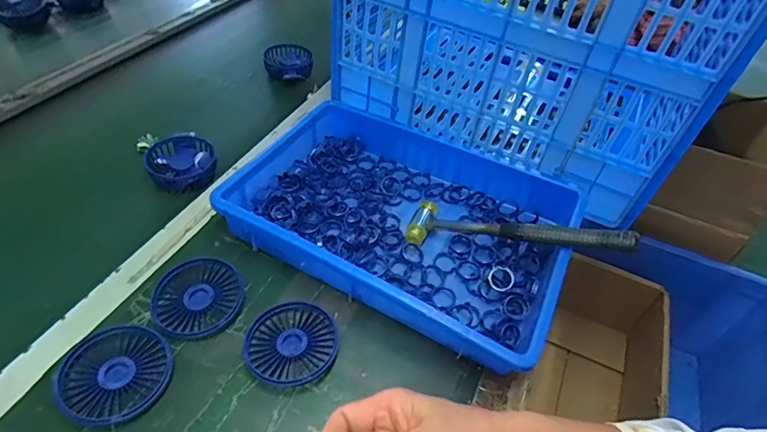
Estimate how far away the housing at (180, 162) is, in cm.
62.1
